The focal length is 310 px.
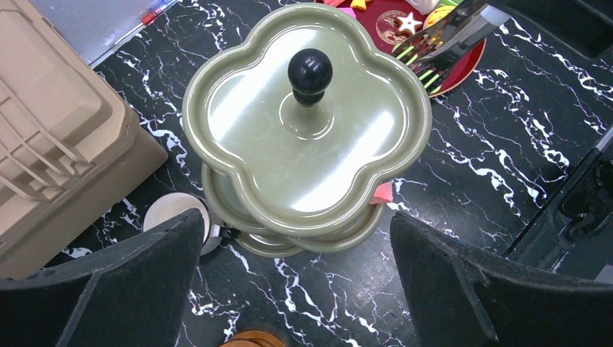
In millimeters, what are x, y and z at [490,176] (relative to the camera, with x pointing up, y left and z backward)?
(1, -312, -509)

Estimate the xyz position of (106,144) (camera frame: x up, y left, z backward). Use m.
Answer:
(0.033, 0.199, -0.318)

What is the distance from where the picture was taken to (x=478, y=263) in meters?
0.082

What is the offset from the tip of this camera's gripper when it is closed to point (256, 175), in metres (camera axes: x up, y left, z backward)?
(0.019, 0.033, -0.104)

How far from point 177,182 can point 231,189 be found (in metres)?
0.186

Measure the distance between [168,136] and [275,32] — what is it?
0.314 meters

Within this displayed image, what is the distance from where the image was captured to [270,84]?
272 millimetres

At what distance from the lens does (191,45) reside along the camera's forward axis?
0.548m

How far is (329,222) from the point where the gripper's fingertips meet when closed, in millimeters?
89

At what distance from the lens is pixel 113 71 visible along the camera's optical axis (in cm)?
53.6

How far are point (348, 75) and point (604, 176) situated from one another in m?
0.505

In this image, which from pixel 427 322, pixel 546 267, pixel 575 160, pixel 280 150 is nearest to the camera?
pixel 427 322

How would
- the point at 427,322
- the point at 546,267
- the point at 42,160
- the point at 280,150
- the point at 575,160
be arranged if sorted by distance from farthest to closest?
the point at 575,160 > the point at 546,267 > the point at 42,160 > the point at 280,150 > the point at 427,322

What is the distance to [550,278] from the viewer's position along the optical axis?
0.069m

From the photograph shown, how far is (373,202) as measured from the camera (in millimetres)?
331

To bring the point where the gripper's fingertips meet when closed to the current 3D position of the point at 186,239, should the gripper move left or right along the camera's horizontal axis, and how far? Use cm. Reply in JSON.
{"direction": "left", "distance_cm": 4.4}

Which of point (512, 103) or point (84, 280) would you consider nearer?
point (84, 280)

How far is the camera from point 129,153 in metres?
0.394

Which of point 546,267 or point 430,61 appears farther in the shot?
point 546,267

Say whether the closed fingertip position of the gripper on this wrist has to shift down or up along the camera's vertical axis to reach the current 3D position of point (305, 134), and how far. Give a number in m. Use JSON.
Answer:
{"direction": "up", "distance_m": 0.053}

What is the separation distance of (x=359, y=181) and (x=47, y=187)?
310 millimetres

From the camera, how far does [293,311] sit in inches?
18.32

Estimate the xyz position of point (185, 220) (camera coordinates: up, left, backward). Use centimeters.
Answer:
(-1.8, 4.7, -12.7)

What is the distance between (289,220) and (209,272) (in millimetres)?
295

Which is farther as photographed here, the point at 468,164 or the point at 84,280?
the point at 468,164

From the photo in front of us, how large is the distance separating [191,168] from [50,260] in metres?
0.249

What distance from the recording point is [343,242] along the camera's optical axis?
0.342 meters
